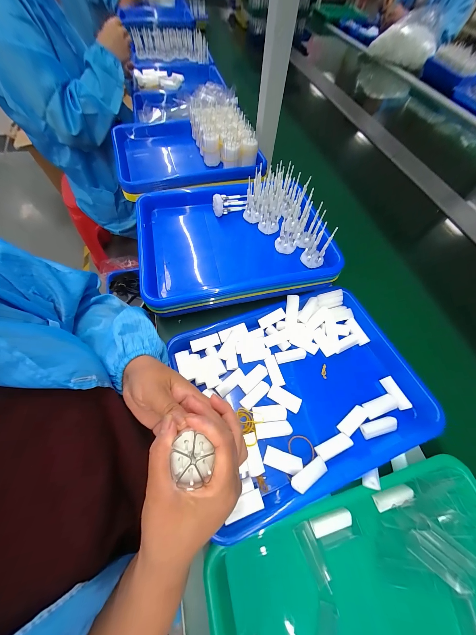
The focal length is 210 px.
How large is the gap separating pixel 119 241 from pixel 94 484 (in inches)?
55.68

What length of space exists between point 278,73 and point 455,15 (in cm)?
172.7

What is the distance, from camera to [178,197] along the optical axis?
1.378 ft

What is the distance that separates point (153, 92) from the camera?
726 mm

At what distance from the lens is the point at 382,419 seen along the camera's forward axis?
29.2cm

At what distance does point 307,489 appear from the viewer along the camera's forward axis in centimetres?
24.3

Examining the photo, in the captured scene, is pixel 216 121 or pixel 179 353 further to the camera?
pixel 216 121

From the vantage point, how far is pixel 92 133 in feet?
1.98

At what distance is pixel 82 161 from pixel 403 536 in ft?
3.69

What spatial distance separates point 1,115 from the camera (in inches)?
58.40

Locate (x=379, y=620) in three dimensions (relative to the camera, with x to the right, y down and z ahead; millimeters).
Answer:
(151, 322, 225)

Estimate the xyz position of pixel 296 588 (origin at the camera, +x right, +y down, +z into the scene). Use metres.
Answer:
(0.062, 0.291, 0.228)

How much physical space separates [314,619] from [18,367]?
1.210 ft

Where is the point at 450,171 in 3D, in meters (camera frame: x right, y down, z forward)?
(0.996, -0.684, 0.992)

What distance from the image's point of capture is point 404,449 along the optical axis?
0.857 ft

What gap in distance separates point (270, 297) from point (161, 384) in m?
0.22

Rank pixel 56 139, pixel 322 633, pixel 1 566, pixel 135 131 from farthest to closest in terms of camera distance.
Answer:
pixel 56 139 > pixel 135 131 > pixel 322 633 > pixel 1 566

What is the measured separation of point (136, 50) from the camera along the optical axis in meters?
0.89

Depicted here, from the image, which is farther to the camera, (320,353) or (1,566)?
(320,353)

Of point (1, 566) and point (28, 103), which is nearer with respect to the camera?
point (1, 566)

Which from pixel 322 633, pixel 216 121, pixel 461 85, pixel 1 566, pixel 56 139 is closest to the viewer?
pixel 1 566

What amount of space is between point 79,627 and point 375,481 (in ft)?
0.94

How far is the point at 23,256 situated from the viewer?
0.777ft
